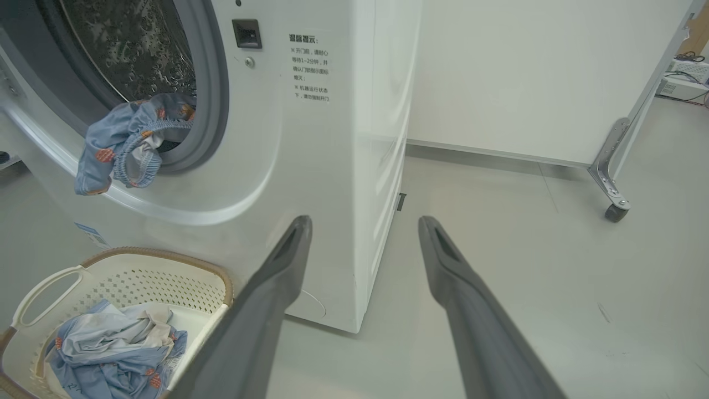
1. Which sits in front relative to the camera, the surface at (225, 30) or the surface at (322, 202)?
The surface at (225, 30)
2. So which is further, the surface at (447, 220) or the surface at (364, 198)?
The surface at (447, 220)
3. closest to cam between the surface at (571, 91) and the surface at (77, 354)?
The surface at (77, 354)
4. how far between the surface at (128, 243) and the surface at (322, 202)
Report lengths in cm.
Approximately 45.4 cm
5. depth of the surface at (128, 243)
Report lengths in cm.
Approximately 51.0 cm
6. If you measured straight from the surface at (571, 91) to the surface at (447, 220) with a ruler, what would you get in cm?
Approximately 51.5 cm
